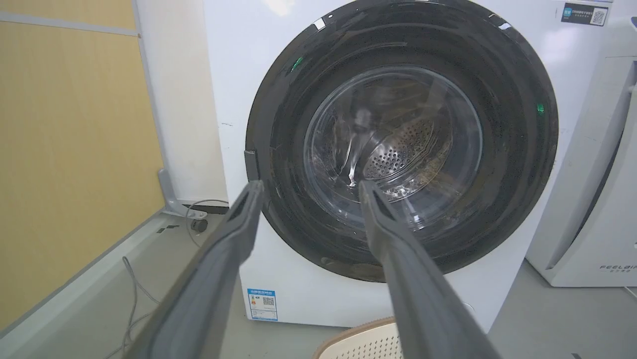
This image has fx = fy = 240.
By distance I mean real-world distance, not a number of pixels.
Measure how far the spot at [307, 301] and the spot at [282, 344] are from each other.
I get 5.4in.
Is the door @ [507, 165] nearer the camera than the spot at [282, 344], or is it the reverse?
The door @ [507, 165] is nearer the lens.
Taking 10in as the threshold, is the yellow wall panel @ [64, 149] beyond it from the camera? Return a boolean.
true
